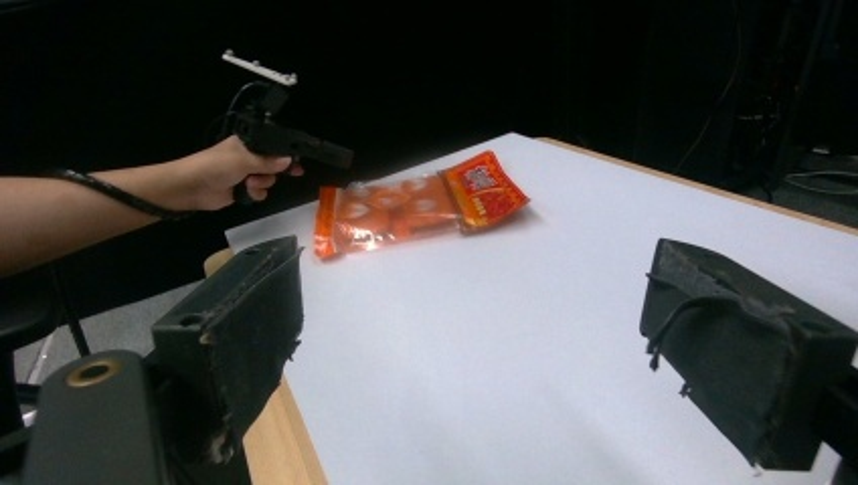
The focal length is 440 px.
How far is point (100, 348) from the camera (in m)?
1.43
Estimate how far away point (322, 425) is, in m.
0.31
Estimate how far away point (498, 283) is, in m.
0.42
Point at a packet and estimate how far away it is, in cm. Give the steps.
Pixel: (460, 199)
Edges: (317, 226), (515, 184)
Span in pixels = sqrt((515 - 317)^2 + (226 - 184)^2) = 202 px
True span: about 25.4 cm
Distance = focal length * true span / span in pixels = 440 * 25.4 / 202 = 55.3 cm
